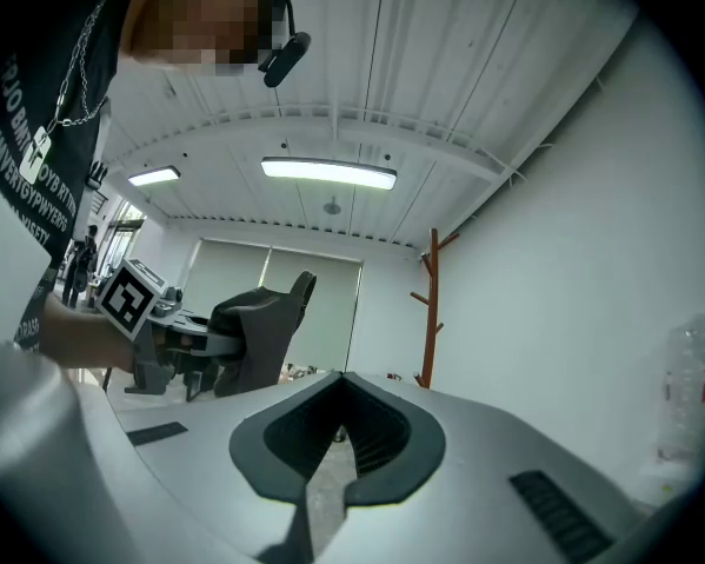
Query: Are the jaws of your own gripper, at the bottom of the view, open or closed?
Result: Their tips are together, so the gripper looks closed.
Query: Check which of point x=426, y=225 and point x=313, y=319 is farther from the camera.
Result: point x=313, y=319
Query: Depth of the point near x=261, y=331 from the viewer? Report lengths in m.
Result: 0.18 metres
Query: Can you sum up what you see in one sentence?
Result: A person in a dark shirt with printed lettering and a chain necklace is holding a gripper device with a dark grey item at its end, in a white room with a wooden coat stand.
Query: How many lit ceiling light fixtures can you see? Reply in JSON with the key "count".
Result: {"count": 2}
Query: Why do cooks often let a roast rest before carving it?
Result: Resting helps the meat hold on to its juices when it is cut.
